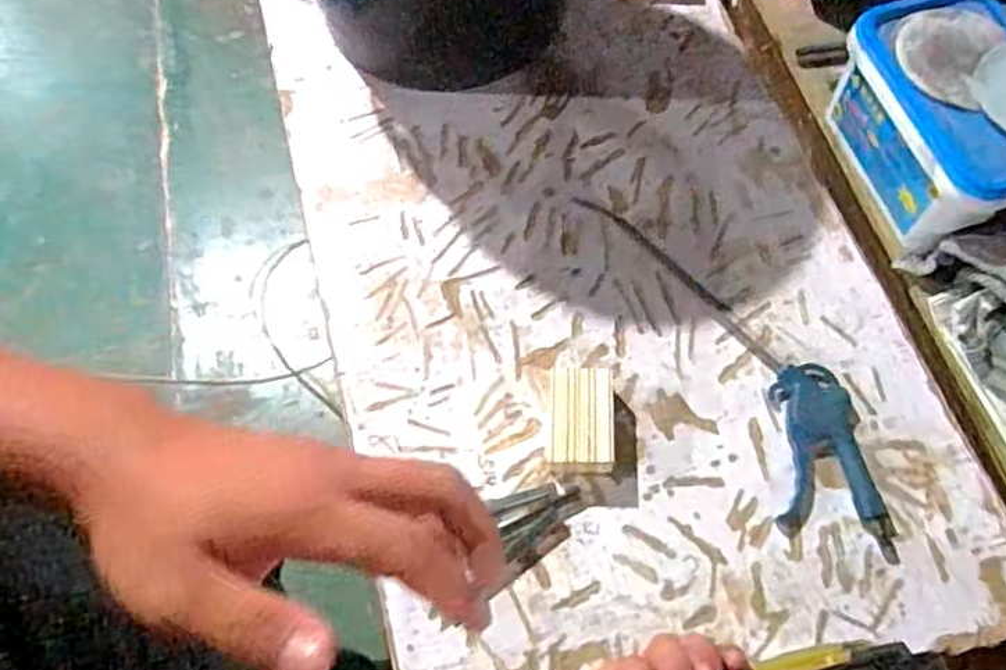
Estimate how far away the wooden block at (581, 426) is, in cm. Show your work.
Opposite edges: (581, 367), (581, 473)
Actual span: about 9.3 cm
Span in pixels = 473 - 367 = 106 px
Focal length: about 780 px
Depth = focal length * actual span / span in pixels = 780 * 9.3 / 106 = 68.4 cm
